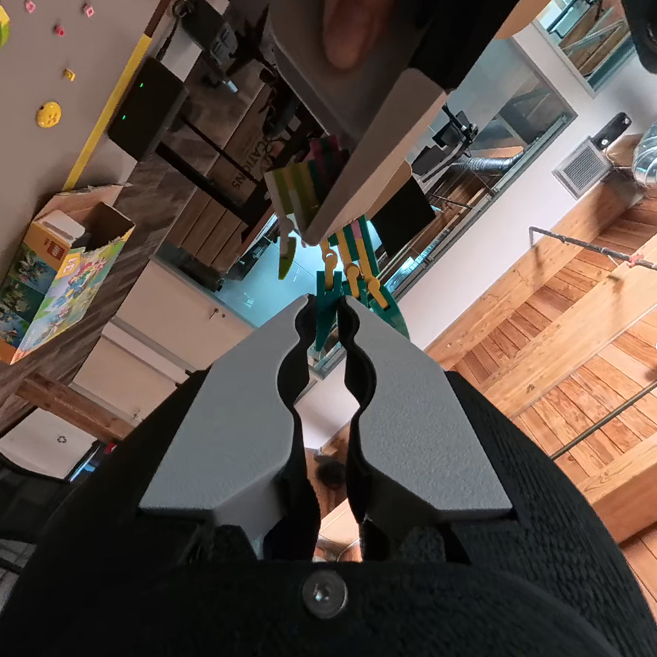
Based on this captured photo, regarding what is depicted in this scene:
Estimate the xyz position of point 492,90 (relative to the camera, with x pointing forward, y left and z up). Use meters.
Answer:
(3.509, -1.511, 2.186)

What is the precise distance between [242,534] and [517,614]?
0.130 ft

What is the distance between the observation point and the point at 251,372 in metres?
0.095

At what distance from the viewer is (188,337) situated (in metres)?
4.529

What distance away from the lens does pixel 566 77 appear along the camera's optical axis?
3.374m

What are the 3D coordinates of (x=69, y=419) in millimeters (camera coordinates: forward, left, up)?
(3312, 2280, -803)

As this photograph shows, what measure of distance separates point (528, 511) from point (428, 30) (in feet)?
0.394

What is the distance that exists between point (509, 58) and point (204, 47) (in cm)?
393.1

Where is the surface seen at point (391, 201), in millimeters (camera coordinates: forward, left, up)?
(1717, -281, 572)

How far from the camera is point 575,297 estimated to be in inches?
140.22

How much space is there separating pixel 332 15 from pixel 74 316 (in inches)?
32.42

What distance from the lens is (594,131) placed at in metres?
3.525

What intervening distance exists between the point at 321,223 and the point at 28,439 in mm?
4868

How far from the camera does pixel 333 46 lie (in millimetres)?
112

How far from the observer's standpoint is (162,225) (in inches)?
148.63

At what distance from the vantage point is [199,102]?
2.591m

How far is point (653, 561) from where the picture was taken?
195.0 centimetres

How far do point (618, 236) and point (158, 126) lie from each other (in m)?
4.319
